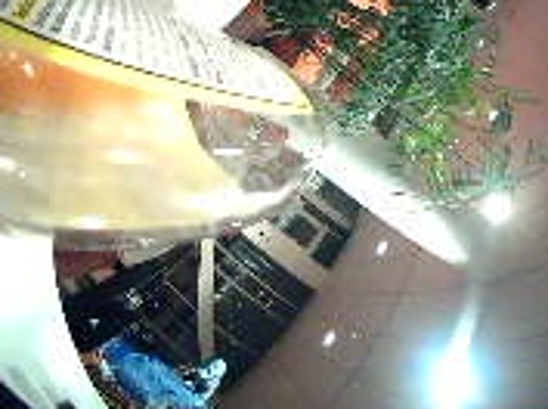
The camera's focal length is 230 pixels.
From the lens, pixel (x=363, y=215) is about 4.2 m away.
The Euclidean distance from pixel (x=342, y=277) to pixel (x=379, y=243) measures 1.0 m.
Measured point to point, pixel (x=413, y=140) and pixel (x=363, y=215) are 3.1 m apart.
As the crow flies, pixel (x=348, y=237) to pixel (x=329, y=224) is 0.4 m.
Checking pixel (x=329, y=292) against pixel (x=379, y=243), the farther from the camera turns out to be pixel (x=329, y=292).
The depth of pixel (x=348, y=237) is 4.5 m.
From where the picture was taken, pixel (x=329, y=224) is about 4.5 m away.
